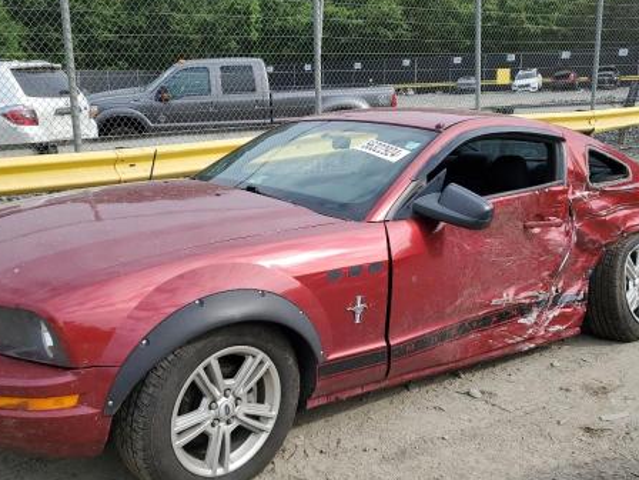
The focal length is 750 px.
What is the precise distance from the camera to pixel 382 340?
330 cm

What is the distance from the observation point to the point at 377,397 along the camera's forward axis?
3826 millimetres

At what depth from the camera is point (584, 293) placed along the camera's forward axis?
4.40 m

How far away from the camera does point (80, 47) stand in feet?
24.0

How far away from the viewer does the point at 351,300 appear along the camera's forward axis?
10.3ft

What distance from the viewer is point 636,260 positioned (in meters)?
4.62

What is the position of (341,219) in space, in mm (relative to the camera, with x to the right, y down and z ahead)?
(97, -90, 3321)

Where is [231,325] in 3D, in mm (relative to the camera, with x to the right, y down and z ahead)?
(-328, 317, 2776)

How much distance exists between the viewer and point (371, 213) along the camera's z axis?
132 inches

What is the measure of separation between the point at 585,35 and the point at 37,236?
10.9 m

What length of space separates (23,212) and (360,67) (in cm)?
723

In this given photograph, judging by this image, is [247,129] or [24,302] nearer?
[24,302]

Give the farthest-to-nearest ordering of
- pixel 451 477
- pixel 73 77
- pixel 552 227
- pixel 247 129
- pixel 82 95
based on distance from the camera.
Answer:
pixel 247 129
pixel 82 95
pixel 73 77
pixel 552 227
pixel 451 477

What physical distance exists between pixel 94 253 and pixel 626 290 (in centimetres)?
325

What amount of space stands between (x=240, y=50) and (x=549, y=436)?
6.52 m

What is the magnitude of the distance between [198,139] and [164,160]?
351 cm

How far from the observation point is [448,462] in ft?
10.5

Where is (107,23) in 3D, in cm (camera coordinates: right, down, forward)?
(-207, -211, 737)

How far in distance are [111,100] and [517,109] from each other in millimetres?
6327

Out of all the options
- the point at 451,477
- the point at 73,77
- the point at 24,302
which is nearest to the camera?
the point at 24,302

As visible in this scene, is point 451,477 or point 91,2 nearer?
point 451,477

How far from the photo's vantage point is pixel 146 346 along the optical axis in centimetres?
257

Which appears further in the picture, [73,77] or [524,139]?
[73,77]
